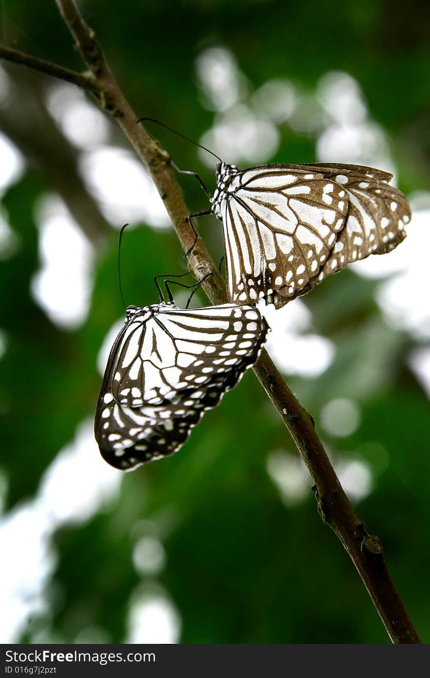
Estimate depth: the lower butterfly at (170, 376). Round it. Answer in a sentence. The camera is 23 cm from the lower butterfly at (170, 376).
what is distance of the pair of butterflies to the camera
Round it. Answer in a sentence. It's about 23 cm away.
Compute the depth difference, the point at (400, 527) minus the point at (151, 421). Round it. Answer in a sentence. The point at (400, 527) sits 12 cm further back.
